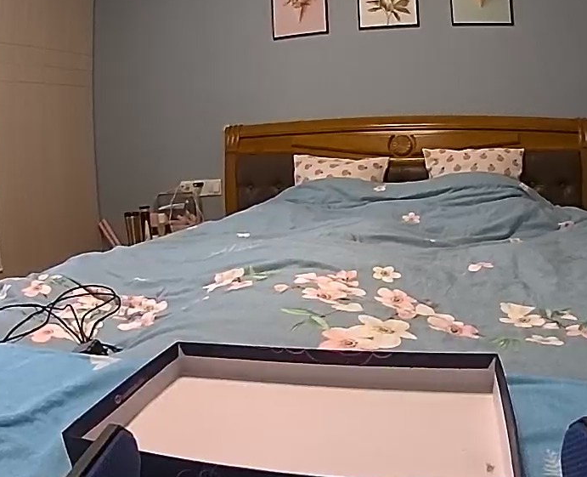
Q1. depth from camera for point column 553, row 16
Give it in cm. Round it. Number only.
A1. 208

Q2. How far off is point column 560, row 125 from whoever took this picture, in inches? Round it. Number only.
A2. 83

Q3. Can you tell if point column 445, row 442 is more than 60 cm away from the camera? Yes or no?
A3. No.

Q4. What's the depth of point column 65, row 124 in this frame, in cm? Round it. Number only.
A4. 278

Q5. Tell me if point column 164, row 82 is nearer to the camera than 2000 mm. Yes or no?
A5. No.

